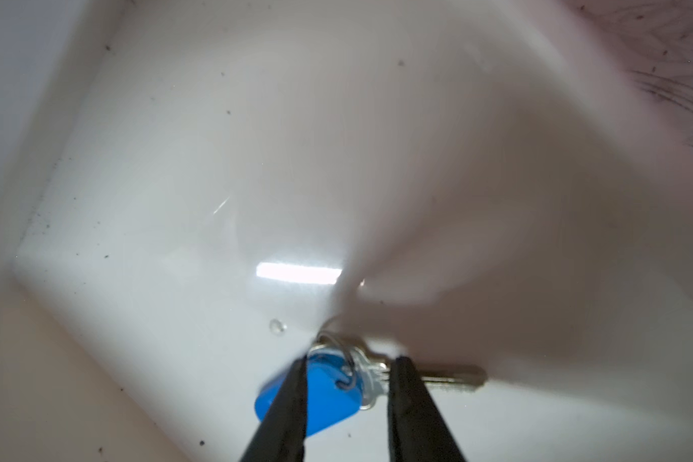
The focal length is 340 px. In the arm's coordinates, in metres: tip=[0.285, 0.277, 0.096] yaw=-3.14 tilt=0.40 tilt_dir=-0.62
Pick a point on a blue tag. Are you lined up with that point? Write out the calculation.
Blue tag: pixel (325, 394)
Going straight down, the gripper lands at: (364, 353)
Offset right in the image ~ -0.011 m
Offset up in the image ~ -0.014 m
Image right, in the arm's axes = (cos(yaw), sin(yaw)) = (cos(-3.14), sin(-3.14)) = (-1.000, -0.002)
Image up, in the arm's axes = (-sin(yaw), cos(yaw)) = (0.002, -1.000)
Move = offset right * image right + offset up * image up = -0.011 * (-1.000, -0.002) + (-0.014) * (0.002, -1.000) = (0.011, 0.014) m
Goal = tip + move = (0.285, 0.277) + (0.011, 0.014) = (0.296, 0.291) m
Length of the move = sqrt(0.011**2 + 0.014**2) = 0.018 m
Lined up (within 0.02 m)? 0.018 < 0.02, so yes
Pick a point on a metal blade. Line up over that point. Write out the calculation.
Metal blade: pixel (451, 378)
Going straight down, the gripper lands at: (364, 353)
Offset right in the image ~ 0.026 m
Offset up in the image ~ -0.003 m
Image right, in the arm's axes = (cos(yaw), sin(yaw)) = (cos(-3.14), sin(-3.14)) = (-1.000, -0.002)
Image up, in the arm's axes = (-sin(yaw), cos(yaw)) = (0.002, -1.000)
Move = offset right * image right + offset up * image up = 0.026 * (-1.000, -0.002) + (-0.003) * (0.002, -1.000) = (-0.026, 0.003) m
Goal = tip + move = (0.285, 0.277) + (-0.026, 0.003) = (0.259, 0.280) m
Length of the move = sqrt((-0.026)**2 + 0.003**2) = 0.026 m
Lined up to begin with (within 0.02 m)? 0.026 >= 0.02, so no
